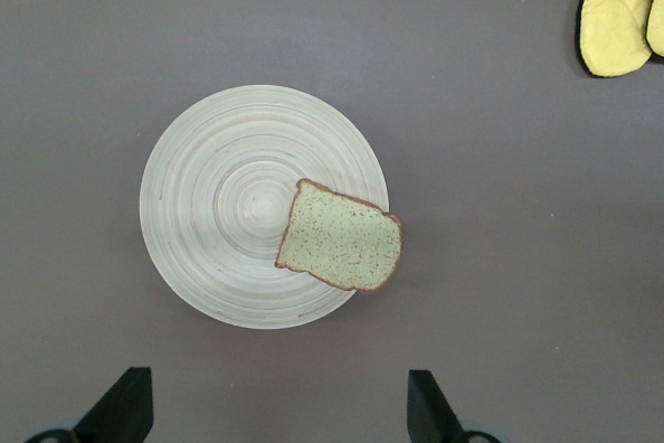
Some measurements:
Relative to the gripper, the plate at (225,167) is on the left.
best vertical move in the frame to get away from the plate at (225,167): down
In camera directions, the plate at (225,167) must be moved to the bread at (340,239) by 141 millimetres right, 89 millimetres down and 15 millimetres back.
